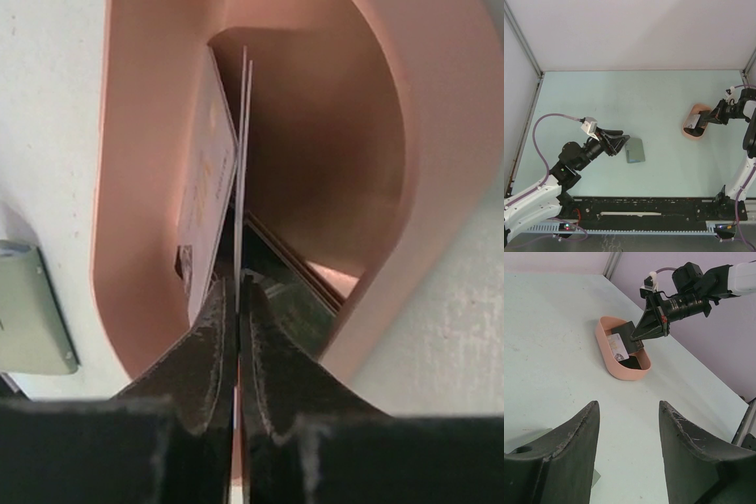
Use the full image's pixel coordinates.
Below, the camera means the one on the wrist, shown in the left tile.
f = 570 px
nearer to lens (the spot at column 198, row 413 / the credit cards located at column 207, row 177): spot at column 198, row 413
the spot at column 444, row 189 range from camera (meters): 0.105
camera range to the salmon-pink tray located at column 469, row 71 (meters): 0.102
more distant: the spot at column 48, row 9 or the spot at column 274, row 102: spot at column 48, row 9
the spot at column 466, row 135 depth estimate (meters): 0.104
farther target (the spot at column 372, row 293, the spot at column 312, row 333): spot at column 312, row 333
